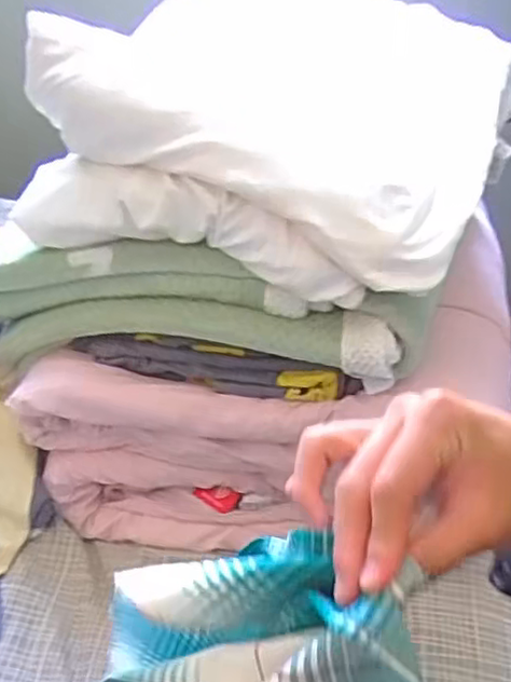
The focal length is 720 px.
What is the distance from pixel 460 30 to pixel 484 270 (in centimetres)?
26.0

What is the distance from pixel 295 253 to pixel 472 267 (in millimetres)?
346

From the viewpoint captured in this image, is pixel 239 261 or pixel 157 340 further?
pixel 157 340

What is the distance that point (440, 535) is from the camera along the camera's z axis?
0.988ft

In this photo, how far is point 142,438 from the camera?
2.505 ft

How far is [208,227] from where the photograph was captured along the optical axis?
672 millimetres

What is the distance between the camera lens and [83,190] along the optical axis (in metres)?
0.715

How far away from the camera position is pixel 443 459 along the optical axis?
30.3 cm

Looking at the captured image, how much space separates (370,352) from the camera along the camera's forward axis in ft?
2.197

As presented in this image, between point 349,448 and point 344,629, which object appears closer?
point 344,629

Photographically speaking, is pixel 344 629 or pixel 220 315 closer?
pixel 344 629

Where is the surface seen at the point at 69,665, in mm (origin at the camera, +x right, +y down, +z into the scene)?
(-194, 335, 693)

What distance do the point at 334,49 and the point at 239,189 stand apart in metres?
0.364

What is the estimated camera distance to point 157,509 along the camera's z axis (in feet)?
2.622

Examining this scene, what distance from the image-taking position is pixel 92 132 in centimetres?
71.3

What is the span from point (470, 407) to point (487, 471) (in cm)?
3.0

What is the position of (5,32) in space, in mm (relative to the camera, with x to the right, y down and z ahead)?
(-436, -519, 1373)

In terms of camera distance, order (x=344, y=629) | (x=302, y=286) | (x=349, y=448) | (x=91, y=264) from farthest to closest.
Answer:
(x=91, y=264) > (x=302, y=286) > (x=349, y=448) > (x=344, y=629)

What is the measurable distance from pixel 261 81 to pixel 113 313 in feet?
1.353

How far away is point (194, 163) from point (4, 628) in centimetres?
49.7

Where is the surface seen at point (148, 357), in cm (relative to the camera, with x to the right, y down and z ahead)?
(-11.2, 2.1, 75.8)

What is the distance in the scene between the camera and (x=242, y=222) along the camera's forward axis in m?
0.658

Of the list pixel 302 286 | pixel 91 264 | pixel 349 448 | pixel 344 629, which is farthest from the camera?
pixel 91 264
